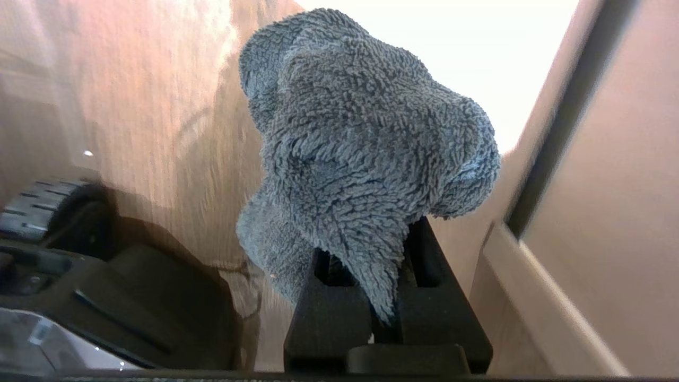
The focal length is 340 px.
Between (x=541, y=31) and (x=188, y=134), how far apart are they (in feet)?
1.539

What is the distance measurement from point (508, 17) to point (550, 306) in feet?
1.123

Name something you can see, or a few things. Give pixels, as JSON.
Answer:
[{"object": "fluffy dark grey cloth", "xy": [361, 138]}]

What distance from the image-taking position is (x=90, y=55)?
0.419 meters

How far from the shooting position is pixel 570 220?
382 millimetres

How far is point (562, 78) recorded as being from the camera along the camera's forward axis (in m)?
0.417

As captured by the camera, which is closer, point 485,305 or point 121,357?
point 121,357

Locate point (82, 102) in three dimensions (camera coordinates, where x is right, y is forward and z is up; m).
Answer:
(-0.333, 0.444, 0.112)

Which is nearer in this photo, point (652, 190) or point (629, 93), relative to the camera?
point (652, 190)

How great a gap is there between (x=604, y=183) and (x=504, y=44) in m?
0.200

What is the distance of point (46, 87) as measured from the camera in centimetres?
43.5

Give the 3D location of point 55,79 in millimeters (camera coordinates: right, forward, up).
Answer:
(-357, 431, 137)

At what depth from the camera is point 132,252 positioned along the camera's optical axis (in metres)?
0.480

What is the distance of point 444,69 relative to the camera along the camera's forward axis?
43.6cm

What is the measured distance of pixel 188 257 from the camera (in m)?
0.554

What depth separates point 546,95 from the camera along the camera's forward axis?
1.399 feet

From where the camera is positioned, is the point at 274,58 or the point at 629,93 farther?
the point at 629,93

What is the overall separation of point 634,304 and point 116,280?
0.513 meters
